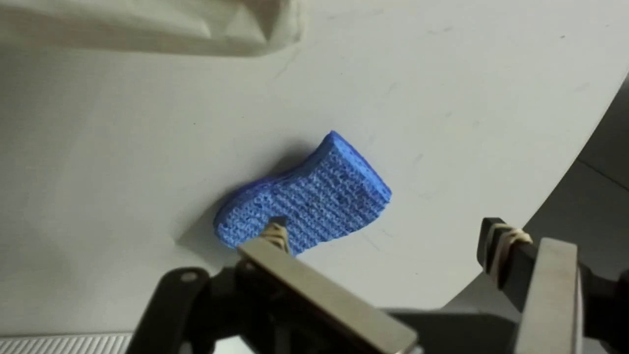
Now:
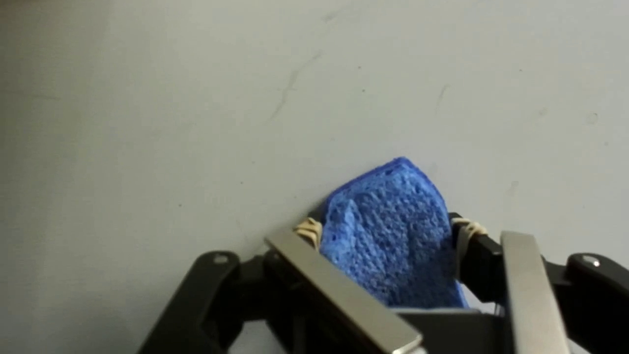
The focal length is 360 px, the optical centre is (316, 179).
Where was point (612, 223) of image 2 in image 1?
[470, 189]
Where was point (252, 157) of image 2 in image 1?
[254, 100]
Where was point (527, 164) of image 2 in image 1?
[430, 143]
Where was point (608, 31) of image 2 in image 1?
[498, 71]
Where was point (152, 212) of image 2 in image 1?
[172, 123]
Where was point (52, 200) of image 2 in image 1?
[95, 99]
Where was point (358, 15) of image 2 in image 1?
[349, 21]
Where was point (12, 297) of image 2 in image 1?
[48, 164]
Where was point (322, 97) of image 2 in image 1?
[312, 70]
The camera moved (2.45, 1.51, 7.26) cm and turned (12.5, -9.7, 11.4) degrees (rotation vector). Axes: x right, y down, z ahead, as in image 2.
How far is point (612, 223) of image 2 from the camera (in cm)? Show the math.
Same point in image 1: (470, 189)
Lens distortion: small
With the camera's turn undone = (470, 189) rotated by (-12.5, 9.7, -11.4) degrees = (560, 232)
Parallax in x = 560 - 612 = -52 px
Pixels from centre = 560 - 316 = 244 px
Depth = (focal length * move right - pixels from centre * move ahead) / parallax = (360 * 2.45 - 244 * 7.26) / (-52) = (882 - 1771.44) / (-52) = -889.44 / (-52) = 17.1 cm
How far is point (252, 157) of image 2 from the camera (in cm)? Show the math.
Same point in image 1: (254, 100)
Lens distortion: small
With the camera's turn undone = (254, 100) rotated by (-12.5, 9.7, -11.4) degrees = (310, 187)
Parallax in x = 310 - 252 = 58 px
Pixels from centre = 310 - 316 = -6 px
Depth = (focal length * move right - pixels from centre * move ahead) / parallax = (360 * 2.45 - (-6) * 7.26) / 58 = (882 - (-43.56)) / 58 = 925.56 / 58 = 16.0 cm
